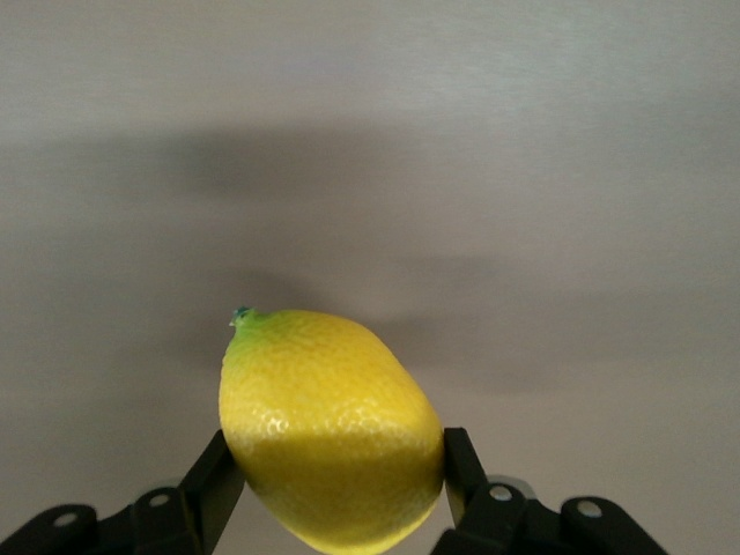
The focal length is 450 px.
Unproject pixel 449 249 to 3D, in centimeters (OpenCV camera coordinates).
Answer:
(3.6, -1.4, 21.4)

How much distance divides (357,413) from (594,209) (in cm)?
15.0

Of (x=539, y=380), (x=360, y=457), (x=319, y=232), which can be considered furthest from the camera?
(x=539, y=380)

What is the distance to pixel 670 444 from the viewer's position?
250 millimetres

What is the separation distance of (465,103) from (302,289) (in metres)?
0.12

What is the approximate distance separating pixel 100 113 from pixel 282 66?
0.09 m

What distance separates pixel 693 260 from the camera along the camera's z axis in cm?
21.3

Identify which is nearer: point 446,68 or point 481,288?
point 446,68

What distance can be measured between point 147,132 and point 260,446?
152 millimetres

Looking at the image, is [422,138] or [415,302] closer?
[422,138]

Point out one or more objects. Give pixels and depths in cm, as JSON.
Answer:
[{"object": "lemon", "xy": [331, 426], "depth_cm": 12.4}]

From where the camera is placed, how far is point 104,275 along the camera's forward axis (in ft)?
0.73

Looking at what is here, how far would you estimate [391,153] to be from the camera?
7.86 inches

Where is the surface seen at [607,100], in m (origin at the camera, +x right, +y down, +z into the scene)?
(0.100, -0.077, 0.190)

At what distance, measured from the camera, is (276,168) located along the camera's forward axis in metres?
0.20

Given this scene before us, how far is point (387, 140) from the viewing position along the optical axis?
198 mm

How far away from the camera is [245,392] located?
0.429 feet

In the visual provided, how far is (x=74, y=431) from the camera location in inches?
10.15
